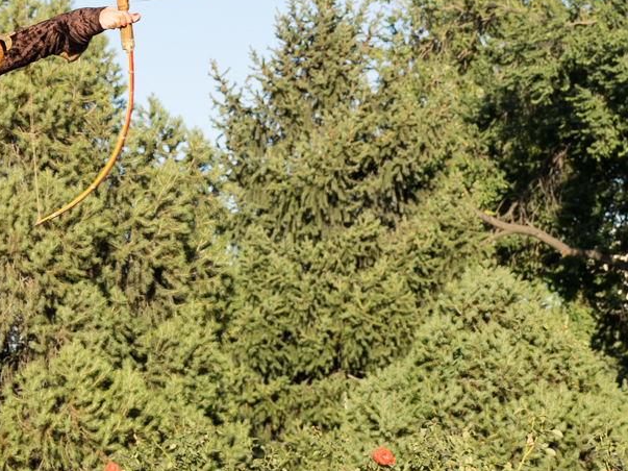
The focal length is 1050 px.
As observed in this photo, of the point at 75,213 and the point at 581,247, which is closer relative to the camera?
the point at 75,213

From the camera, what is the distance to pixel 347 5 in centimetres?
1449

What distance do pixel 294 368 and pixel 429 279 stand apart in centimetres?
204

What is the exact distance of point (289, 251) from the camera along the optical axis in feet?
44.0

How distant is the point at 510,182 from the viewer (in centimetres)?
2405

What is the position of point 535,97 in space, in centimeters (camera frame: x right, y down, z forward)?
(435, -272, 2110)

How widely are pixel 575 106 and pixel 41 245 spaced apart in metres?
14.4

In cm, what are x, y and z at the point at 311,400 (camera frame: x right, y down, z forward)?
(-3, 206, 1313)

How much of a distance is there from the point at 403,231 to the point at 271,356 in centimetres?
233

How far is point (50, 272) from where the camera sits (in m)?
8.94

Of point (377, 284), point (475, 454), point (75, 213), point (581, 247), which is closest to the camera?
point (475, 454)

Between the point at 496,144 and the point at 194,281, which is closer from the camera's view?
the point at 194,281

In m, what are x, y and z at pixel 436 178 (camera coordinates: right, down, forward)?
(1.61, -0.75, 14.06)

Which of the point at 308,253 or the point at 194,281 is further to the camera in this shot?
the point at 308,253

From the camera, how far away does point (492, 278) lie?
991 cm

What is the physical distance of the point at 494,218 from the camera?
23.1 meters

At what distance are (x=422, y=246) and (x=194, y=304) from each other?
425 cm

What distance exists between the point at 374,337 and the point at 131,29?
30.4 ft

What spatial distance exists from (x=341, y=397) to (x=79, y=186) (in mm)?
5175

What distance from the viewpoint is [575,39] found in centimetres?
2029

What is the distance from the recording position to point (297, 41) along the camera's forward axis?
1442 centimetres

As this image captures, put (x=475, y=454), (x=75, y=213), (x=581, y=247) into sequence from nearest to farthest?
(x=475, y=454) → (x=75, y=213) → (x=581, y=247)

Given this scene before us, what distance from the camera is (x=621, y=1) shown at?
817 inches
